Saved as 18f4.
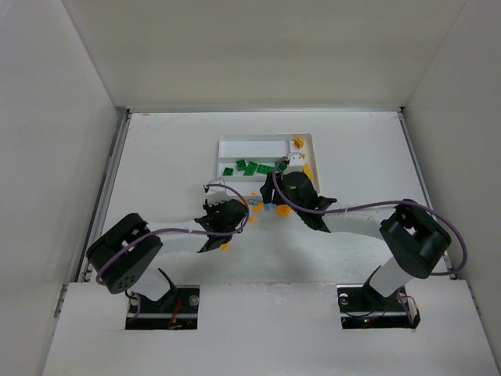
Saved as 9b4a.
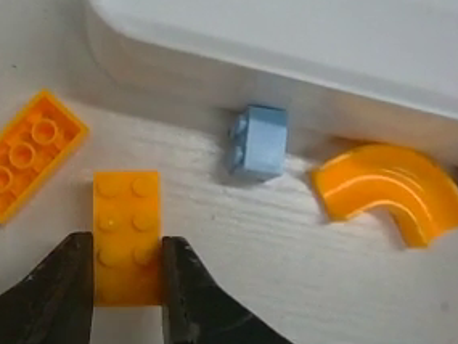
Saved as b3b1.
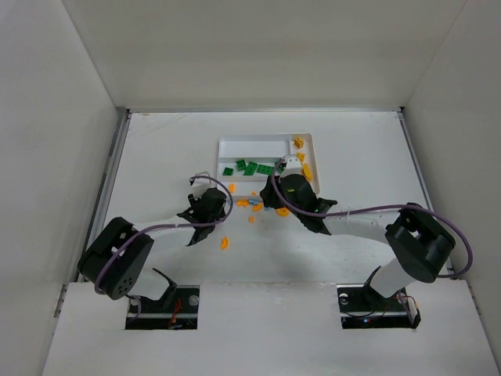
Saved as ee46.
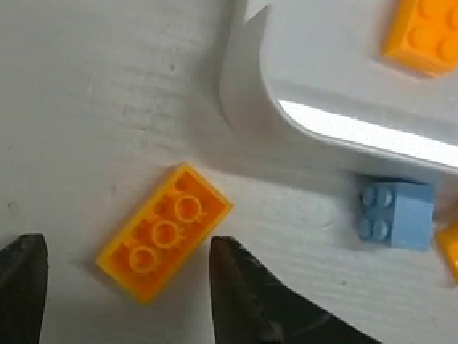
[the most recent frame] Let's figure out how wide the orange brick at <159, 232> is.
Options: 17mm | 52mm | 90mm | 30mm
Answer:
17mm
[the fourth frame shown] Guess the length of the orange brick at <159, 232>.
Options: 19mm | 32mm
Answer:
32mm
